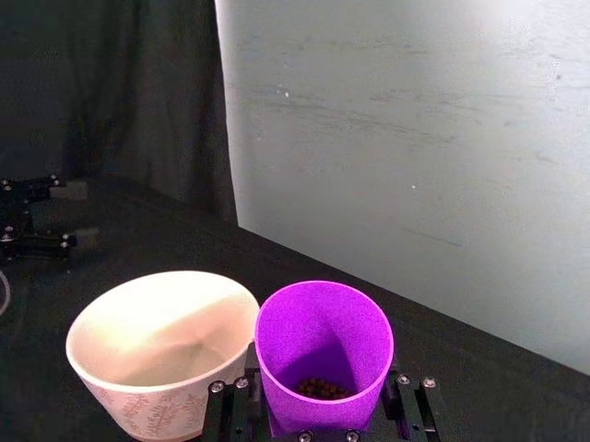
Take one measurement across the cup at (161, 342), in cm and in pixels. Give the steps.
Actual size ~ 12.9 cm
Edges: (109, 414), (212, 275)
Size in pixels = sqrt((212 - 109)**2 + (414 - 275)**2) = 173 px
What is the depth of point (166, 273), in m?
0.322
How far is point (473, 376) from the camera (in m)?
0.334
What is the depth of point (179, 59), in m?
0.821
